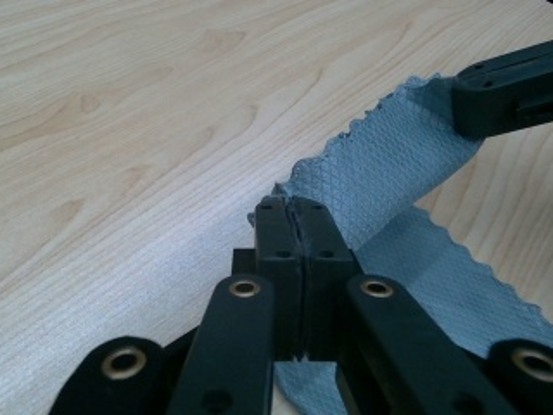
<question>Compare the depth of the surface at (241, 213) and the cloth at (367, 163); which is closer to the camera?</question>
<answer>The cloth at (367, 163).</answer>
<question>The surface at (104, 158): less than 36 cm from camera?</question>
<answer>Yes.</answer>
<question>From the camera, how far is the surface at (21, 280)? A rough figure will do.</question>
<answer>15 cm.</answer>
<question>how far between the cloth at (367, 163) and the surface at (241, 213)
A rough figure will do.</question>
<answer>8 cm.</answer>
<question>Which is closer: the surface at (241, 144), the surface at (299, 206)?</question>
<answer>The surface at (299, 206).</answer>
<question>Which would the camera see as farther away: the surface at (296, 95) or the surface at (146, 118)?</question>
<answer>The surface at (296, 95).</answer>
